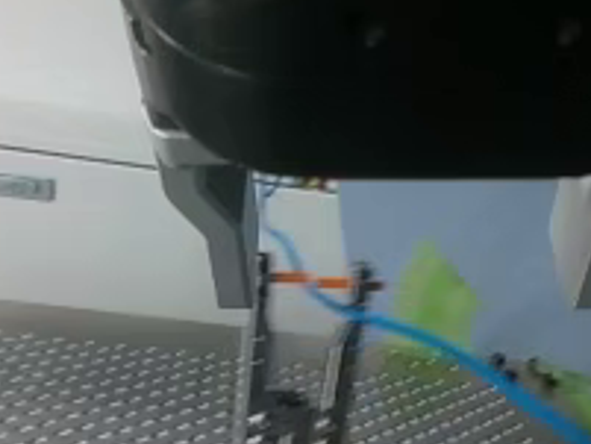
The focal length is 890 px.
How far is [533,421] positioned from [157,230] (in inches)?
25.37

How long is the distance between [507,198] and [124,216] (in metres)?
0.464

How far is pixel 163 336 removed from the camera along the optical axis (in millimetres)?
631

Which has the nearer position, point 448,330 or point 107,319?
point 107,319

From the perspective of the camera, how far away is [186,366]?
23.09 inches

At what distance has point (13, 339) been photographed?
59.2 cm

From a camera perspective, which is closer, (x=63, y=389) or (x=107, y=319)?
(x=63, y=389)

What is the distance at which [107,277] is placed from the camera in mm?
1130

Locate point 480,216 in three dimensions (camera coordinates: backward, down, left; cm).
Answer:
(-100.1, -0.7, -20.9)

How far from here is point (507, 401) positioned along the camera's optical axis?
1.976ft

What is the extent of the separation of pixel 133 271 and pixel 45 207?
0.131m

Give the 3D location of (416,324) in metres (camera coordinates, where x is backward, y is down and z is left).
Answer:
(-0.704, 0.082, -0.096)

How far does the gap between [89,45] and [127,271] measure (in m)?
0.365

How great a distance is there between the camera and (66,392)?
52.7 centimetres

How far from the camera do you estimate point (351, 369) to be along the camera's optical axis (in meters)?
0.257

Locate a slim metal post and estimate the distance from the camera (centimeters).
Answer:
[257,369], 25.1 centimeters

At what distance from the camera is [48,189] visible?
1.103m

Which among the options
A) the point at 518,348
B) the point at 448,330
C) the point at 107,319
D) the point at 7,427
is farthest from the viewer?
the point at 518,348
